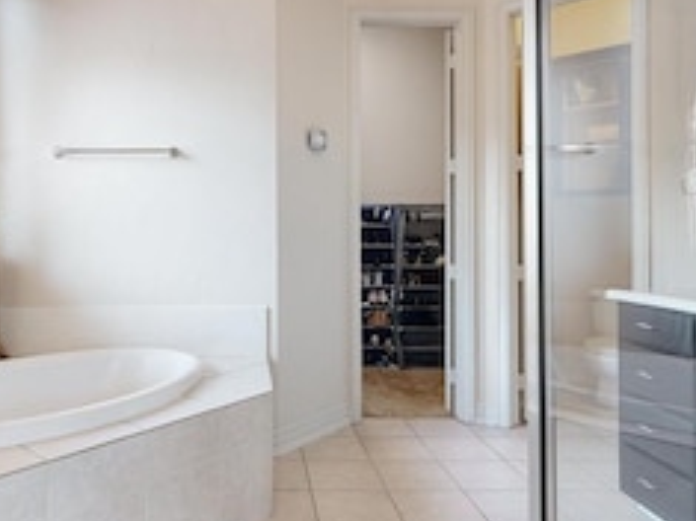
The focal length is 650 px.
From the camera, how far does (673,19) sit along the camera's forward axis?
180 cm

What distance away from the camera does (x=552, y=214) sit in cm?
112

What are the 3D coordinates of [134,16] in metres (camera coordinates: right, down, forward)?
(-1.04, -1.18, 2.93)

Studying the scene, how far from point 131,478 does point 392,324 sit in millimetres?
3743

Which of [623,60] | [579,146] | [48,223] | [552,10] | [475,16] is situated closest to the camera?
[552,10]

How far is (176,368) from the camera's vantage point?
2715 mm

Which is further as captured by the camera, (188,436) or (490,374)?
(490,374)

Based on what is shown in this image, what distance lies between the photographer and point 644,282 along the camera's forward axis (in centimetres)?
211

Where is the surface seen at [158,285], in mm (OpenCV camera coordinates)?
(-944, 111, 3038)

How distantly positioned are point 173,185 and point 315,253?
0.84 m

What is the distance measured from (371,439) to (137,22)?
2431 mm

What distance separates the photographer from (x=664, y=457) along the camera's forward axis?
77.3 inches

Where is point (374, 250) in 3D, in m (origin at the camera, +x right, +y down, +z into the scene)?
(0.14, -0.11, 5.50)

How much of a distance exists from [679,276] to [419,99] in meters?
3.82

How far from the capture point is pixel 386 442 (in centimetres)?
352

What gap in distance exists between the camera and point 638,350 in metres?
2.22

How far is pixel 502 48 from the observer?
3727 mm

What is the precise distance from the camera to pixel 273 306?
3.15 metres

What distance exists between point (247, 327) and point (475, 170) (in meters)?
1.64

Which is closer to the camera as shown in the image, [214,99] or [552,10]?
[552,10]

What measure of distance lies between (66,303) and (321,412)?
4.72 ft

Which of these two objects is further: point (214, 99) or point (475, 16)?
point (475, 16)

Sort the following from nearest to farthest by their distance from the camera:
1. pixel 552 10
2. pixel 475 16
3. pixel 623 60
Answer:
1. pixel 552 10
2. pixel 623 60
3. pixel 475 16
